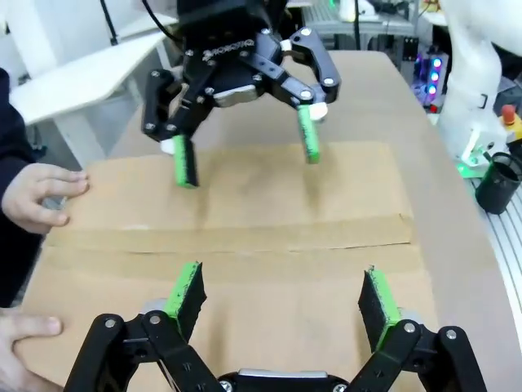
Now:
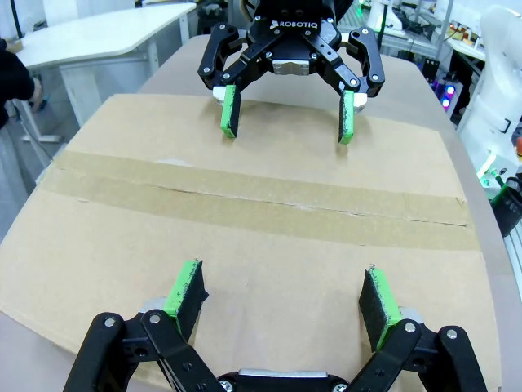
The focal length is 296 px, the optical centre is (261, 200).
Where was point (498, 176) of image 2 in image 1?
[486, 152]
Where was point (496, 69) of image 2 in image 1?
[462, 45]
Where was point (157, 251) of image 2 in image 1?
[129, 310]
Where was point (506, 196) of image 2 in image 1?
[494, 174]
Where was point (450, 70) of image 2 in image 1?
[433, 43]
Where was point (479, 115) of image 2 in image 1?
[455, 95]
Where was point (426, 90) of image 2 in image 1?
[397, 80]
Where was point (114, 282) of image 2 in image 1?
hidden
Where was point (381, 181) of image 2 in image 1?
[318, 215]
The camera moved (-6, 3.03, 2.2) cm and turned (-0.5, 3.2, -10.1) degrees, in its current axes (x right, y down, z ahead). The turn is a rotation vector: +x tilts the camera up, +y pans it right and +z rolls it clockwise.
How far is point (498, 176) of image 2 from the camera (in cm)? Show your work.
Match in image 1: (486, 152)
Lens distortion: too large to triangulate
Estimated depth ≈ 52.2 cm
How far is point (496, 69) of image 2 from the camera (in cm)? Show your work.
Match in image 1: (462, 45)
Lens distortion: too large to triangulate
Estimated depth ≈ 40.8 cm
